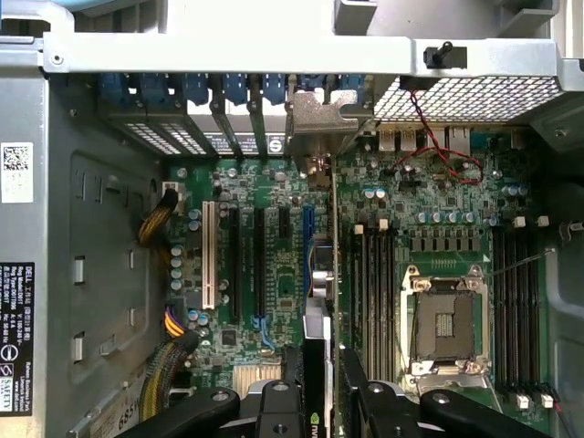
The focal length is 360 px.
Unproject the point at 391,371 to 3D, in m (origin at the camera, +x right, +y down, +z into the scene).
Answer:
(0.084, 0.125, 0.300)

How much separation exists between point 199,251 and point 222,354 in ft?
0.288

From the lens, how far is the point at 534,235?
30.5cm

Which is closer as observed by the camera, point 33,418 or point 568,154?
point 33,418

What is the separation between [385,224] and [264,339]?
5.21 inches

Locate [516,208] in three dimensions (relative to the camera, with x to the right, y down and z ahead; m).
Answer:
(0.196, -0.013, 0.310)

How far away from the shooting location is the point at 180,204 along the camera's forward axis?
0.932 feet

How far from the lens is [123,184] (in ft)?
0.752

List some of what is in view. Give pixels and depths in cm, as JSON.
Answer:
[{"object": "thin green gpu card", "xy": [317, 352], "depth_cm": 13.1}, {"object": "large green motherboard", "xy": [438, 210], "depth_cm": 30.9}]

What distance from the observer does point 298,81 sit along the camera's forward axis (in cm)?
19.3

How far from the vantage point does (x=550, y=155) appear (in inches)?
11.75

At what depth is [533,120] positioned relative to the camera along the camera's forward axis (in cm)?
25.8

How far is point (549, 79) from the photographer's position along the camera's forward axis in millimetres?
178

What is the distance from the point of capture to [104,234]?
8.04 inches

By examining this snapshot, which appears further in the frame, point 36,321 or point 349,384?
point 36,321

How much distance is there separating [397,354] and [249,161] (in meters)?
0.205

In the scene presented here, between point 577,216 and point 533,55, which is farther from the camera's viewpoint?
point 577,216

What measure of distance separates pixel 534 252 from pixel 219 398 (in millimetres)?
310
